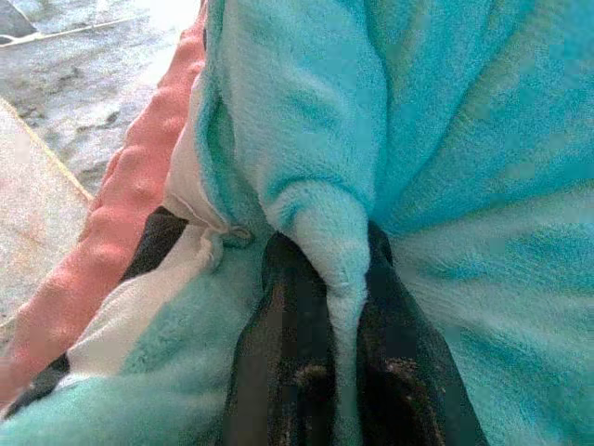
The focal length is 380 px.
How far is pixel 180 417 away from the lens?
70 mm

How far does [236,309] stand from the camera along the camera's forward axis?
9.1cm

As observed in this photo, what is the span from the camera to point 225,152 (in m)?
0.096

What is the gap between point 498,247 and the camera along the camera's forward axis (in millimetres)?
86

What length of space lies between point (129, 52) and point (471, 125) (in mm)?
706

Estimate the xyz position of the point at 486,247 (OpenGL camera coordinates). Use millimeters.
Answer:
(43, -6, -87)

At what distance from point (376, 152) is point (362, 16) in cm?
2.8

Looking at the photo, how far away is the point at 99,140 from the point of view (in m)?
0.549

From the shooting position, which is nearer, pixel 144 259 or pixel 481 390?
pixel 481 390

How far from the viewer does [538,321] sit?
0.256 ft

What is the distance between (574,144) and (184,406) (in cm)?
9.5

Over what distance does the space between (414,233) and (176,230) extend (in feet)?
0.221

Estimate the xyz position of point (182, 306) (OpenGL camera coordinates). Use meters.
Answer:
(-0.027, -0.019, -0.086)

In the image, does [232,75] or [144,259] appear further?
[144,259]

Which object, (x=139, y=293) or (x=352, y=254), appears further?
(x=139, y=293)

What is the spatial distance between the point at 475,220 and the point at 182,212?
0.267 ft

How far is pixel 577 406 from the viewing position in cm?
7.0

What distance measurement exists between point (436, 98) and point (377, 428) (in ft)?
0.213

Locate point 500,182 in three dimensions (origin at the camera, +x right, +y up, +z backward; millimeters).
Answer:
(46, 9, -87)

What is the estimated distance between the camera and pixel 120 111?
58.4 cm

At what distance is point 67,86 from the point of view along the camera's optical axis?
22.49 inches
